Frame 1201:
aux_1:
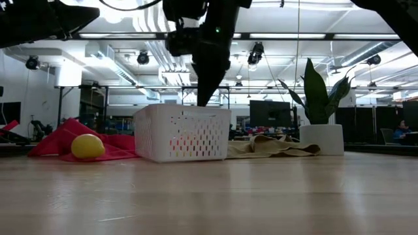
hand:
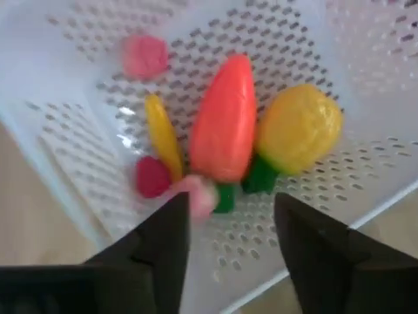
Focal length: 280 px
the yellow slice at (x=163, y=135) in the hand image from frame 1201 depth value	18 centimeters
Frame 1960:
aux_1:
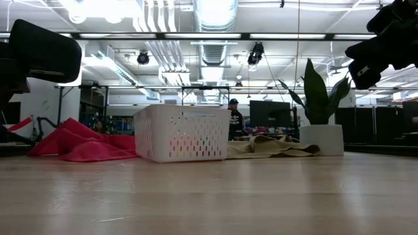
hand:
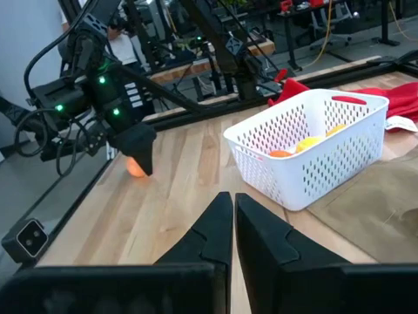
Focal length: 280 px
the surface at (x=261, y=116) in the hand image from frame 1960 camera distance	45 centimeters
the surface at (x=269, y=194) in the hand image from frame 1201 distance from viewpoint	19 centimeters
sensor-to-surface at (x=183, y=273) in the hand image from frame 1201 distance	9 centimeters
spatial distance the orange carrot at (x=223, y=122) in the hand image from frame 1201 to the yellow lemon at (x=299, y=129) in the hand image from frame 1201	4 centimeters
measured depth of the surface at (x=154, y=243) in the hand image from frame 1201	7 centimeters
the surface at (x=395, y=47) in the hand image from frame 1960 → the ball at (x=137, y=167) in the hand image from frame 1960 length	373 centimeters
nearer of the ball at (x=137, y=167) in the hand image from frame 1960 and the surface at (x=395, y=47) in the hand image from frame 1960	the ball at (x=137, y=167) in the hand image from frame 1960
